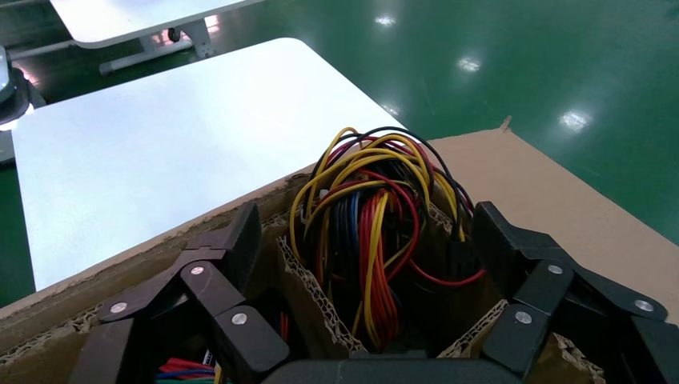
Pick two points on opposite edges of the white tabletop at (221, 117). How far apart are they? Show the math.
True size ≈ 59.1 cm
Opposite edges: (23, 207), (333, 67)
Apparent size = sqrt((333 - 23)^2 + (207 - 67)^2) = 340 px
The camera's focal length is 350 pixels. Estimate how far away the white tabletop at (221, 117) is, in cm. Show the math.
Depth = focal length * true size / apparent size = 350 * 59.1 / 340 = 60.8 cm
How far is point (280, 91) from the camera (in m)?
0.693
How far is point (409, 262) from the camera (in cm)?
18.0
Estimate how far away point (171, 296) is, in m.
0.102
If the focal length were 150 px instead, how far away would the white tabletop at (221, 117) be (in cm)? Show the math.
Depth = focal length * true size / apparent size = 150 * 59.1 / 340 = 26.1 cm
